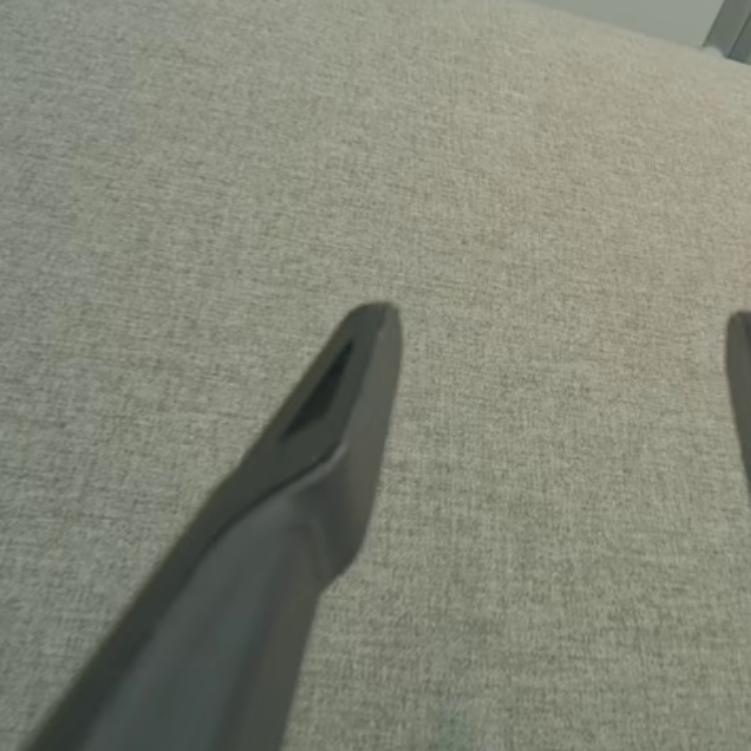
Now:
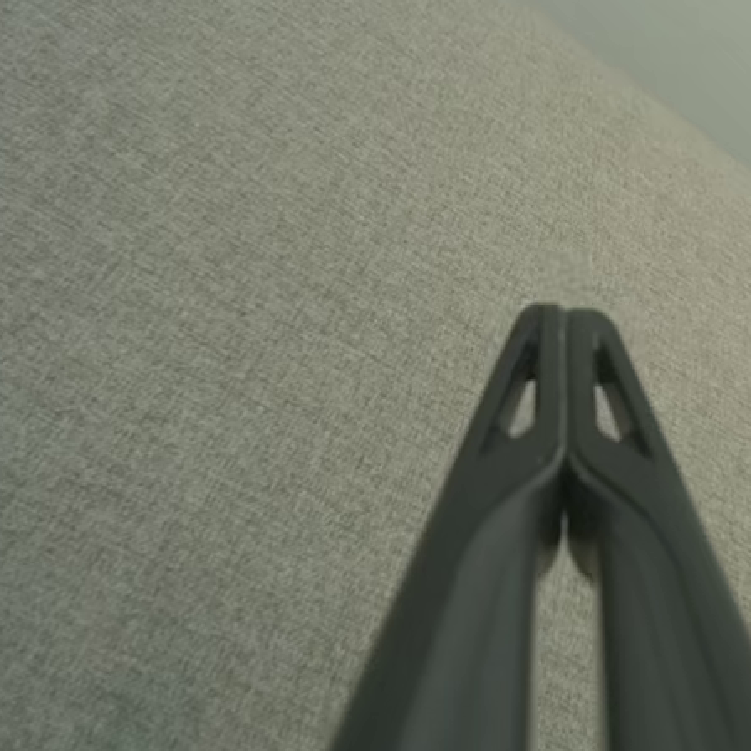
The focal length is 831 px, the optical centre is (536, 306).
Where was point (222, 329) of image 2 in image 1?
[43, 450]
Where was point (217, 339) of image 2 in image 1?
[39, 464]
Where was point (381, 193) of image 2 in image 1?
[201, 228]
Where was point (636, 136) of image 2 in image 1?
[497, 49]
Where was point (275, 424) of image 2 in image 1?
[128, 531]
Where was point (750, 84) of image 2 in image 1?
out of view
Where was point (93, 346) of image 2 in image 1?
out of view
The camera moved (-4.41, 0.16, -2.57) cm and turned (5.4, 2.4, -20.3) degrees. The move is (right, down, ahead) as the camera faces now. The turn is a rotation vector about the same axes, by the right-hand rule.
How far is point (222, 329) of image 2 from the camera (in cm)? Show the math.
In image 1: (43, 450)
Lens distortion: small
Corrected for the turn = (43, 450) rotated by (-5.4, -2.4, 20.3) degrees = (-45, 340)
Disparity in x = -45 - 222 = -267 px
Pixels from centre = -45 - 536 = -581 px
Depth = (focal length * move right - pixels from centre * move ahead) / disparity = (831 * (-4.41) - (-581) * (-2.57)) / (-267) = (-3664.71 - 1493.17) / (-267) = -5157.88 / (-267) = 19.3 cm
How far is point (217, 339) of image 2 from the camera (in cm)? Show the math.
In image 1: (39, 464)
Lens distortion: small
Corrected for the turn = (39, 464) rotated by (-5.4, -2.4, 20.3) degrees = (-55, 353)
Disparity in x = -55 - 217 = -272 px
Pixels from centre = -55 - 536 = -591 px
Depth = (focal length * move right - pixels from centre * move ahead) / disparity = (831 * (-4.41) - (-591) * (-2.57)) / (-272) = (-3664.71 - 1518.87) / (-272) = -5183.58 / (-272) = 19.1 cm
